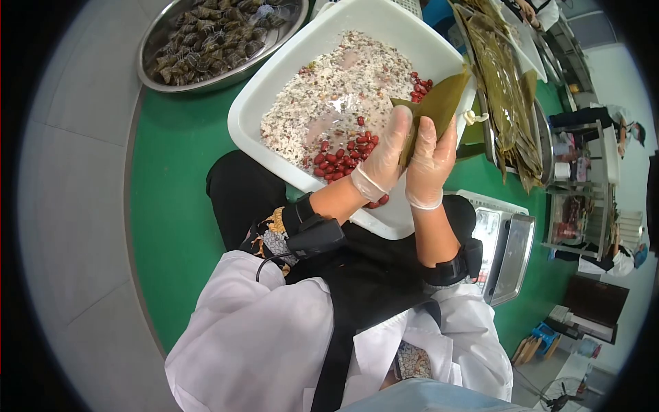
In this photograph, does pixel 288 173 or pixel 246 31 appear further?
pixel 246 31

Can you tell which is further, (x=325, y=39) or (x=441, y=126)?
(x=325, y=39)

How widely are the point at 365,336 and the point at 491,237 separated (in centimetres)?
61.0

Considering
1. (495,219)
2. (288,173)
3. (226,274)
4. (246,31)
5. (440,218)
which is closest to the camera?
(226,274)

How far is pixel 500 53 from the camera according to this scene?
1.461 ft

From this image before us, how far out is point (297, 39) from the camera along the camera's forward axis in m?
0.30

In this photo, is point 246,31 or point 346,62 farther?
point 246,31

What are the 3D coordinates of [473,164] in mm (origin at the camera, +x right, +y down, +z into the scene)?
(714, -216, 980)

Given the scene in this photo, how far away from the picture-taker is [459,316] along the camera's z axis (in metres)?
0.24

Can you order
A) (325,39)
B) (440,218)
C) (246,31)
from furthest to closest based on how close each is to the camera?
(246,31) > (325,39) > (440,218)

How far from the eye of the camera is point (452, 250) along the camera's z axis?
29.5 centimetres

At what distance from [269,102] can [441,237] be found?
40.3 centimetres

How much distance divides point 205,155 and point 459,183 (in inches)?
48.82

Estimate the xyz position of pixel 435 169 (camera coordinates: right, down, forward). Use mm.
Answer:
(112, -41, 233)

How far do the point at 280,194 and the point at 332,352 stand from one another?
254 mm

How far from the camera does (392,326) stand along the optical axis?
19.4 centimetres

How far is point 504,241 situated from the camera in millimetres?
550

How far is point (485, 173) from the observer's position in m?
1.05

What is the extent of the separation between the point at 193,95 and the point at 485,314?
44.20 inches

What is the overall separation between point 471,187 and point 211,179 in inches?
49.76

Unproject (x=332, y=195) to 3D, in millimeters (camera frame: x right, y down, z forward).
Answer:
(-13, -11, 271)

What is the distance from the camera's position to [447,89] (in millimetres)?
180

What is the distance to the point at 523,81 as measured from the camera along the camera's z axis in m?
0.48
